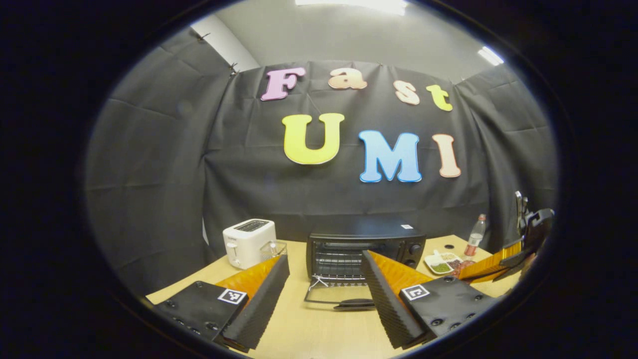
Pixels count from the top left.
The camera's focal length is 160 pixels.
Question: What is the depth value of the surface at [211, 137]? A rough figure will do. Tell me briefly.
Answer: 80 cm from the camera.

Question: In this picture, how far from the camera is the surface at [239, 148]? A rough figure will do. Answer in a sentence.
Answer: The depth is 85 cm.

Question: Need depth of the surface at [352, 184] from the camera. A rough figure will do. Tell me briefly.
Answer: 83 cm, roughly.

Question: Depth estimate for the surface at [376, 175], please. A rough figure will do. Answer in a sentence.
Answer: That's 83 cm.

Question: Estimate the distance between the camera and the surface at [285, 257]. A rough figure will do. Answer in a sentence.
Answer: It's 14 cm away.

Question: Range to the surface at [407, 211]? A rough figure will do. Answer in a sentence.
Answer: The surface at [407, 211] sits about 79 cm away.

